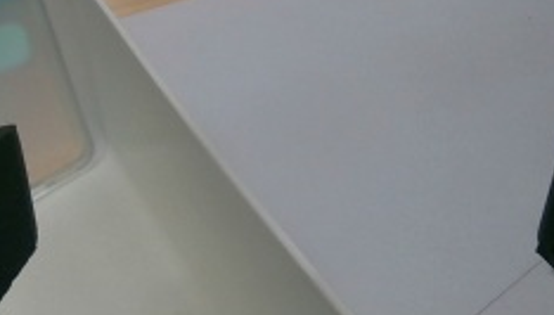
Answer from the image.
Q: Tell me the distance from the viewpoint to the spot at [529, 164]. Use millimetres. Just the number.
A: 328
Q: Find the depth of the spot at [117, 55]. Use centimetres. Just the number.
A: 21.9
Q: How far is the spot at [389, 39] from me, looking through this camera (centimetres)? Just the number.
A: 40.1
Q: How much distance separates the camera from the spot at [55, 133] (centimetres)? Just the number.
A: 25.7
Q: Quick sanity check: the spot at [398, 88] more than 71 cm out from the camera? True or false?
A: false
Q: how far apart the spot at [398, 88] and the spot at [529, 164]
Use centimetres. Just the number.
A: 9.6
